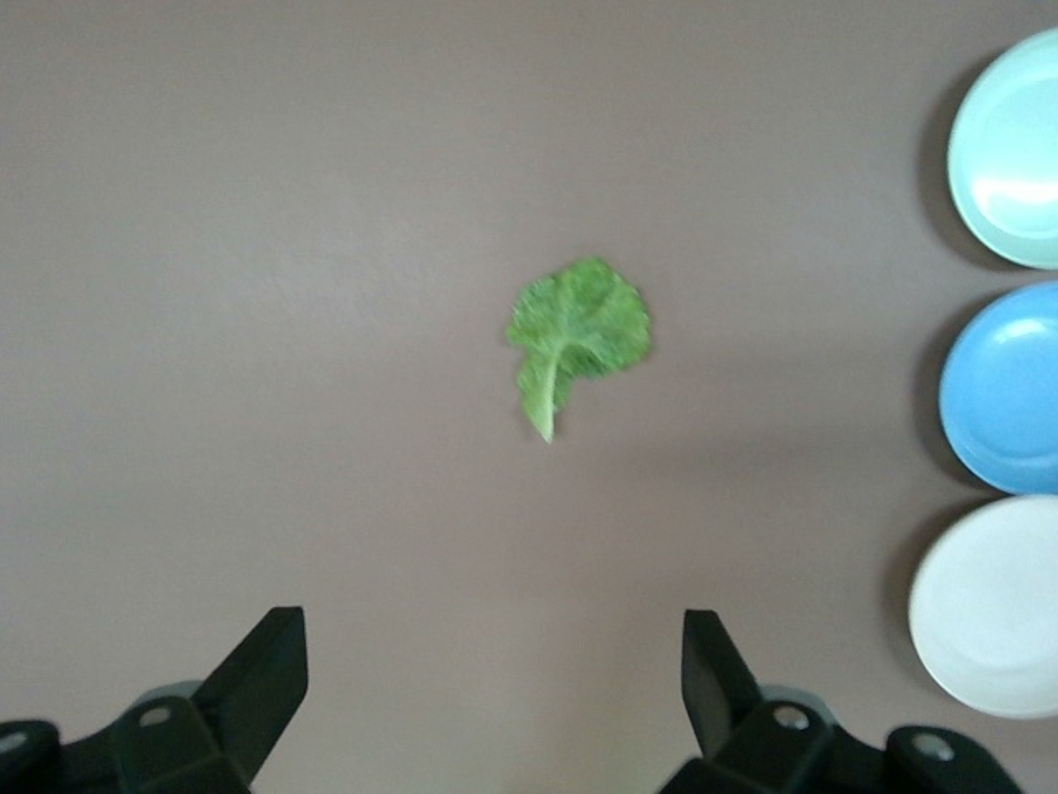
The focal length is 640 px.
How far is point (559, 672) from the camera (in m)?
0.667
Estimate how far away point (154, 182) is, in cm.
60.6
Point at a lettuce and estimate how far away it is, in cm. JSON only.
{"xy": [582, 321], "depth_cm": 59.8}
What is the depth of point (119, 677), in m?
0.685
